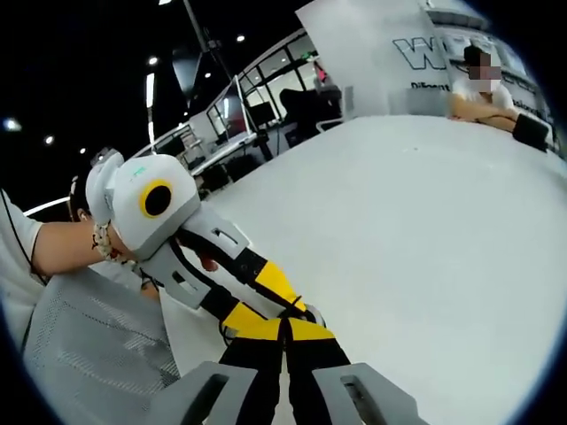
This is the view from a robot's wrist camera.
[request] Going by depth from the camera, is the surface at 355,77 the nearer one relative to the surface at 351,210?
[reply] No.
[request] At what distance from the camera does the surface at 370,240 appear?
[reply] 19.9 cm.
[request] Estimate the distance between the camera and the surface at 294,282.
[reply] 19.3 cm.
